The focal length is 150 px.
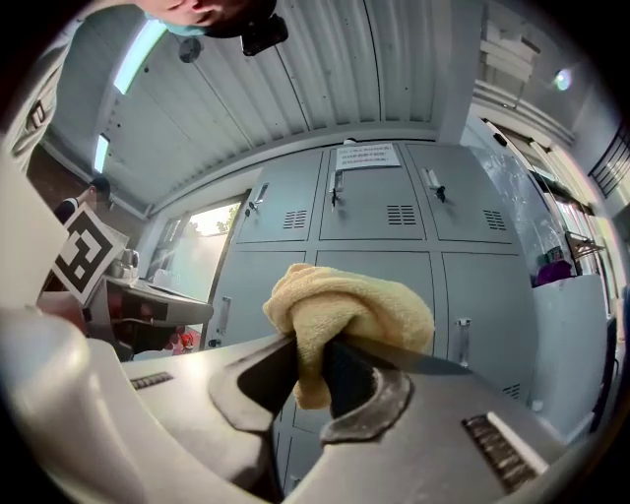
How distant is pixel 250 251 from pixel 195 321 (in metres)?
0.309

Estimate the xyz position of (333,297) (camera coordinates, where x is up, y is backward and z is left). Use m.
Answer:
(-0.027, -0.090, -0.012)

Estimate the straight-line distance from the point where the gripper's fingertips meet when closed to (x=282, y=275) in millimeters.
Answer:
273

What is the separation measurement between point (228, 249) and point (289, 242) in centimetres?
23.6

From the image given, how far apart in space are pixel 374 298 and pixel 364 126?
5.643ft

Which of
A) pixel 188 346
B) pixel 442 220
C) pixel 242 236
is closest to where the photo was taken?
pixel 442 220

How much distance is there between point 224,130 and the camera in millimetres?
1272

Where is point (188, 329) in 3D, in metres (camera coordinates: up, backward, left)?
(-0.804, -1.213, 1.359)

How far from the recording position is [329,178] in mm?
462

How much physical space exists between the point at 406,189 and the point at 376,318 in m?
0.418

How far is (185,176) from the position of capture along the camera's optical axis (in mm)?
1870

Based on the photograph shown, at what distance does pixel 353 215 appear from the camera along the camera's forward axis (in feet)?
1.244

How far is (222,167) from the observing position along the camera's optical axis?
1.606 metres

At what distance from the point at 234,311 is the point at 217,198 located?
7.564ft

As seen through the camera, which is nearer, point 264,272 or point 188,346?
point 264,272

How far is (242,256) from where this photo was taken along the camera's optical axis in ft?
1.430

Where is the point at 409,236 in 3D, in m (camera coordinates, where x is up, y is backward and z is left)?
(0.042, -0.312, -0.220)

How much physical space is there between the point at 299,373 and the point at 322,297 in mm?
63

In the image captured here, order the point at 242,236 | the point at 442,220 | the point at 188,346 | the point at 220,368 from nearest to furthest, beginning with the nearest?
1. the point at 220,368
2. the point at 442,220
3. the point at 242,236
4. the point at 188,346

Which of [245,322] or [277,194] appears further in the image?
[277,194]

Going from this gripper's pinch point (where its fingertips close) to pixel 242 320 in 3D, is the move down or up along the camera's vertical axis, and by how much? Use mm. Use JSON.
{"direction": "down", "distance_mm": 120}

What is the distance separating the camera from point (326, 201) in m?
0.424

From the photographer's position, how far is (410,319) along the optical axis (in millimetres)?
81

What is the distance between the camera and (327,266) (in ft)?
1.127

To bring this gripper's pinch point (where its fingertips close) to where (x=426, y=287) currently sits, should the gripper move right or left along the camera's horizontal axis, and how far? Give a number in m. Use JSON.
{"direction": "right", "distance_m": 0.237}

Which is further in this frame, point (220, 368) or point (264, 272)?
point (264, 272)

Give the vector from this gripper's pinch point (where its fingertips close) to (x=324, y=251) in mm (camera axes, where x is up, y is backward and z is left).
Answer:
(61, -256, -31)
